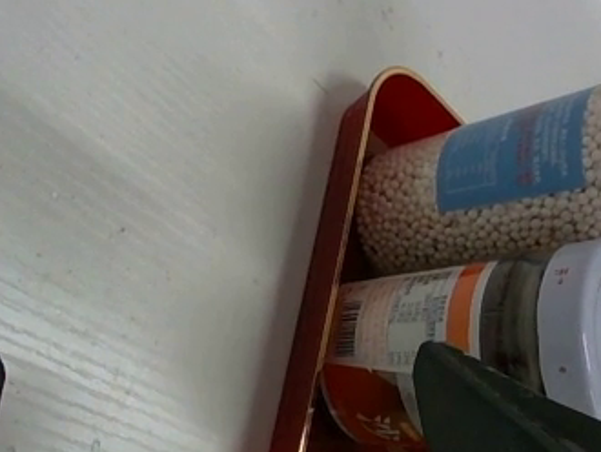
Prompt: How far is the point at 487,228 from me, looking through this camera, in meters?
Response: 0.246 m.

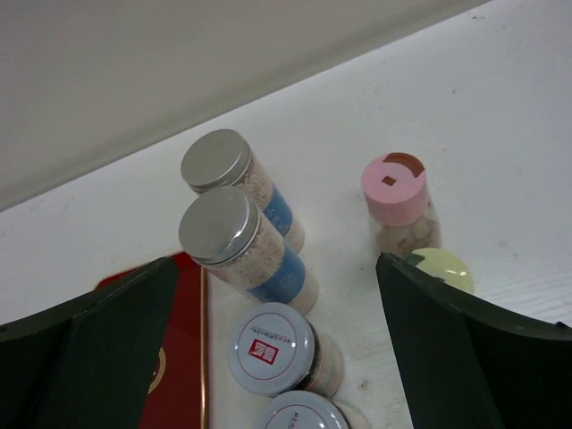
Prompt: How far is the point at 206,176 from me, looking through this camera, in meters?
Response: 0.270 m.

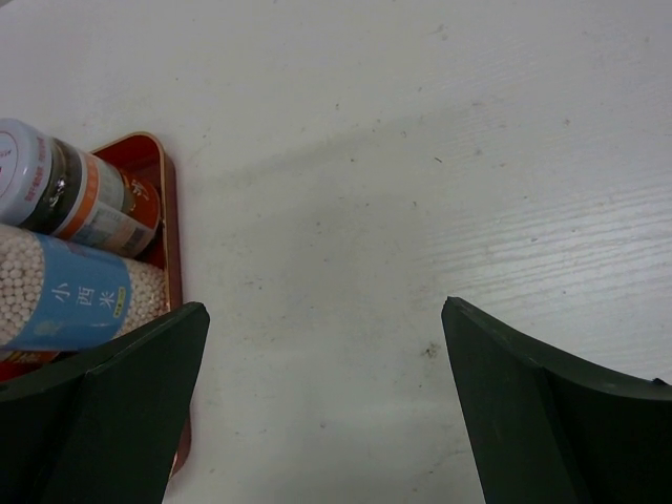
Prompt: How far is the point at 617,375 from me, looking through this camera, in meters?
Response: 0.078 m.

